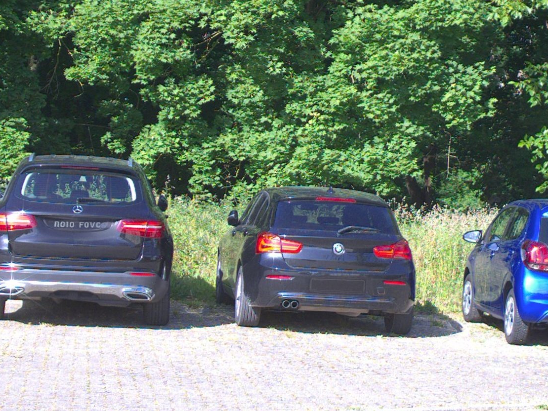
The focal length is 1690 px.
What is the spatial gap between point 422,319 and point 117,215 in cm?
330

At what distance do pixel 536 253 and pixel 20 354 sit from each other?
5.52 metres

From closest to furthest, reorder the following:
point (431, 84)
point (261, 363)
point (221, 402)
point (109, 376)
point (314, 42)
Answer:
point (221, 402)
point (109, 376)
point (261, 363)
point (431, 84)
point (314, 42)

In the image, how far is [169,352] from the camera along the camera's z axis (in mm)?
14270

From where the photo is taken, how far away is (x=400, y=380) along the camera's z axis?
13492 mm

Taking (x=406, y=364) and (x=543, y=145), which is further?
(x=543, y=145)

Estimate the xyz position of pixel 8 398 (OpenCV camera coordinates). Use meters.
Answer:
(-1.79, 1.29, 11.38)

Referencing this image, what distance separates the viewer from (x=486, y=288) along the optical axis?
1920 centimetres

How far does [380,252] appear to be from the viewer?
16.4m

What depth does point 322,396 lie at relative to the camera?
12172mm

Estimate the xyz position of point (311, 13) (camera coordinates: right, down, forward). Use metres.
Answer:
(0.64, -3.26, 28.96)

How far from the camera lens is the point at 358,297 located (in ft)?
53.2

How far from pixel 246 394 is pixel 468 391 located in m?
1.90

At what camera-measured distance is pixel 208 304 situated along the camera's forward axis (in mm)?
18793

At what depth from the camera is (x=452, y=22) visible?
2866 cm

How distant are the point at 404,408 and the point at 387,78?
57.4 ft

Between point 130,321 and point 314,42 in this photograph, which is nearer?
point 130,321

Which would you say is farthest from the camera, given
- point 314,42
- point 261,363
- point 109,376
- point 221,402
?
point 314,42

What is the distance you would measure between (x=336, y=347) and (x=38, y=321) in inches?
115

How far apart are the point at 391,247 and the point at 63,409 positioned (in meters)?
5.96

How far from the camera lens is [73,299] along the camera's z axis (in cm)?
1640

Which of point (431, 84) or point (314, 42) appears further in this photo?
point (314, 42)

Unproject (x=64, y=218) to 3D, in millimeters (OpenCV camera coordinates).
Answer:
(-1913, 120, 15486)
